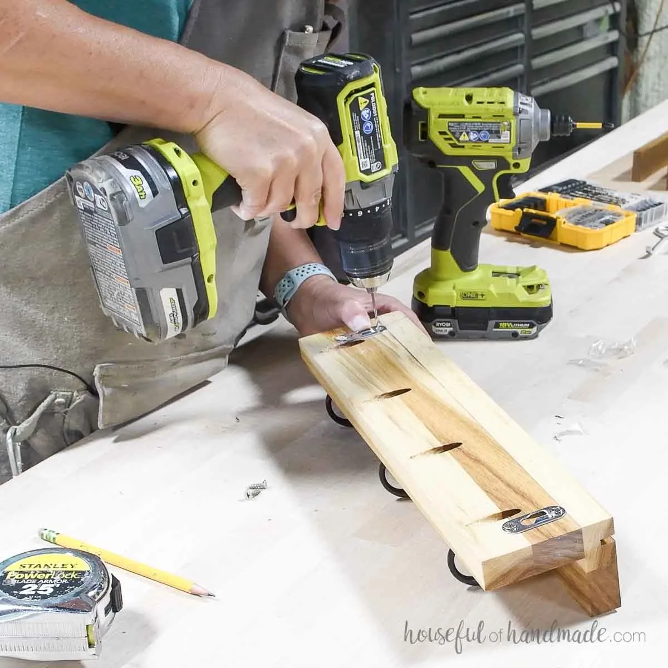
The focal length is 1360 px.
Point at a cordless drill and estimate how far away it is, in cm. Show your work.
Pixel: (186, 192)
Opposite edges: (92, 264), (388, 136)
Size in pixels = √((388 - 92)² + (264 - 136)²) = 322 px
True size ≈ 24.4 cm
Distance = focal length × true size / size in pixels = 1360 × 24.4 / 322 = 103.1 cm
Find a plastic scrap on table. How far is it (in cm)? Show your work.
Pixel: (605, 353)
Opposite edges: (569, 363), (635, 343)
Size in pixels = √((635 - 569)² + (363 - 343)²) = 69 px
True size ≈ 6.0 cm
Distance = focal length × true size / size in pixels = 1360 × 6.0 / 69 = 118.3 cm
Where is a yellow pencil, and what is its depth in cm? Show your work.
Pixel: (124, 562)
Opposite edges: (39, 531), (215, 594)
Size in pixels = √((215 - 39)² + (594 - 531)²) = 187 px
True size ≈ 13.1 cm
Distance = focal length × true size / size in pixels = 1360 × 13.1 / 187 = 95.3 cm
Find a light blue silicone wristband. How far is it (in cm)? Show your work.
Pixel: (296, 281)
Opposite edges: (274, 298), (323, 264)
Size in pixels = √((323 - 274)² + (298 - 264)²) = 60 px
True size ≈ 5.6 cm
Distance = focal length × true size / size in pixels = 1360 × 5.6 / 60 = 126.9 cm
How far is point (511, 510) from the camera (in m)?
0.892
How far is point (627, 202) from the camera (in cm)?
149.1
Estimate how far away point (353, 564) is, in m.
0.941
